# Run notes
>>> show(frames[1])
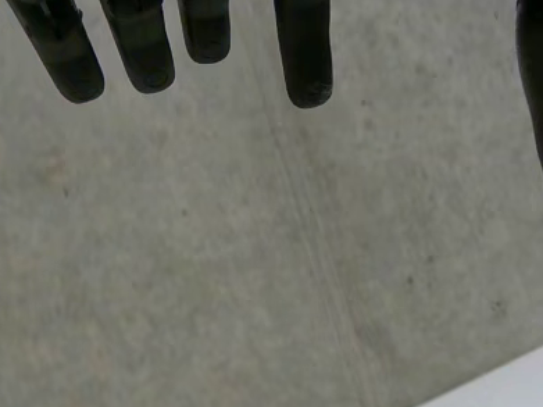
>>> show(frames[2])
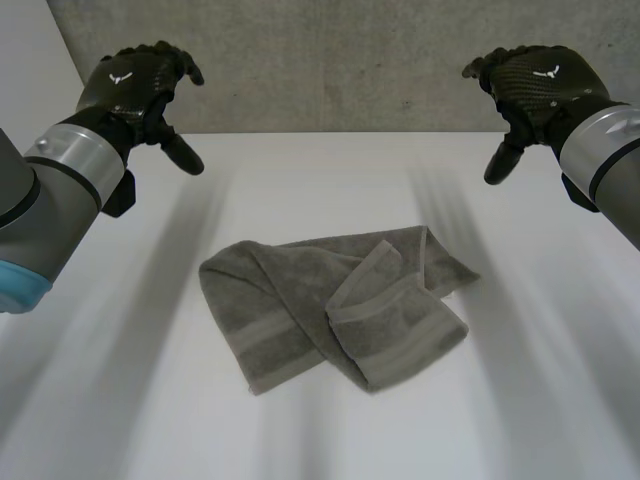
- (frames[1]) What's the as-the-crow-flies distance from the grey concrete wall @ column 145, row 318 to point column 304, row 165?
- Somewhere around 25.0 cm.
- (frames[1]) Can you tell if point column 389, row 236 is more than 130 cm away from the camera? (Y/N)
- N
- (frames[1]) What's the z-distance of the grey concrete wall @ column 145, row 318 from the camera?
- Maybe 59.3 cm.
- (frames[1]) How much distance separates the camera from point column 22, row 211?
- Estimated at 57.5 cm.
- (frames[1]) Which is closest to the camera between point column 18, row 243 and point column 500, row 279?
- The nearer one is point column 18, row 243.
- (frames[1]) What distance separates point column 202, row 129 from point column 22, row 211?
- Best guess: 20.5 cm.
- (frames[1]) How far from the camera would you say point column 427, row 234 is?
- That's 68.0 cm.
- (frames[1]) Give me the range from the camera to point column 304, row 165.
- Roughly 65.0 cm from the viewpoint.
